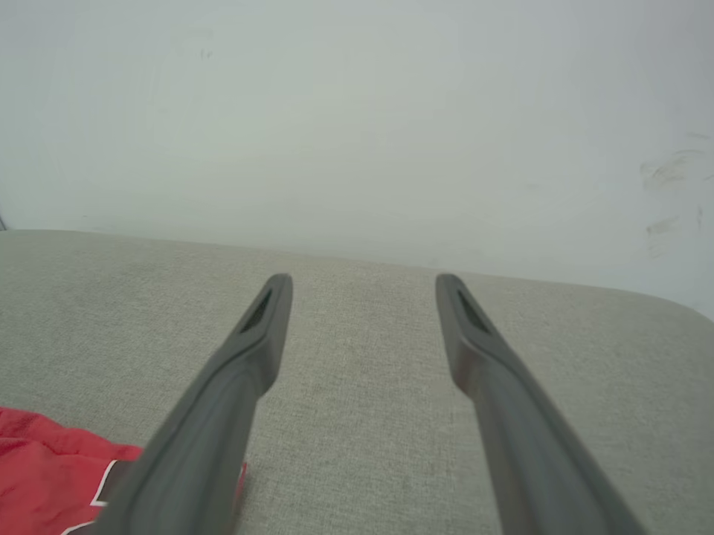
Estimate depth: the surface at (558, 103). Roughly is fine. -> ~20 inches
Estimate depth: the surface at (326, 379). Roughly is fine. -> ~12 inches
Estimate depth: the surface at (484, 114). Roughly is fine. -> ~21 inches
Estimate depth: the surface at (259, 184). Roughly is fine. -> ~27 inches
